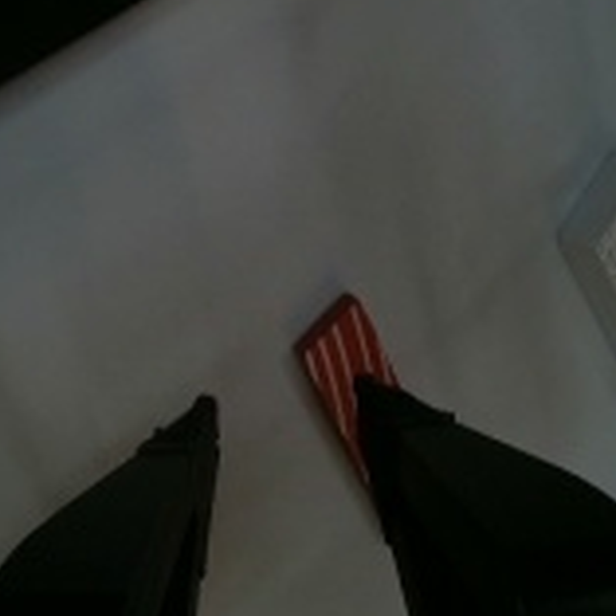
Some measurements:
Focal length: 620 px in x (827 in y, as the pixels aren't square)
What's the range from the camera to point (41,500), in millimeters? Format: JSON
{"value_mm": 197}
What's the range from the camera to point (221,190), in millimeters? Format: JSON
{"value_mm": 198}
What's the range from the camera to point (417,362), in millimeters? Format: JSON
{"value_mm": 235}
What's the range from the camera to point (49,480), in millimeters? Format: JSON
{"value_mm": 197}
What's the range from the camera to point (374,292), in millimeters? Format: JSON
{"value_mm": 223}
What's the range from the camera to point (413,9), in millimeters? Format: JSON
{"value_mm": 207}
